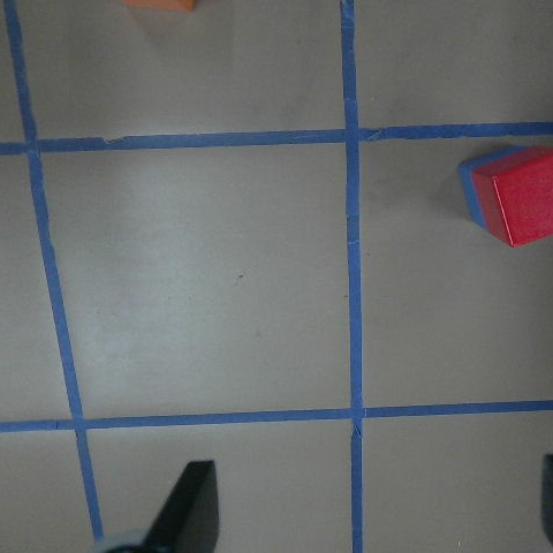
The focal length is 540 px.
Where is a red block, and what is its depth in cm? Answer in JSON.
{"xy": [527, 190], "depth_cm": 33.3}
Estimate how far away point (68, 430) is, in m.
0.474
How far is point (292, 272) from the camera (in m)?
0.441
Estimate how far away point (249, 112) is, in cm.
40.7
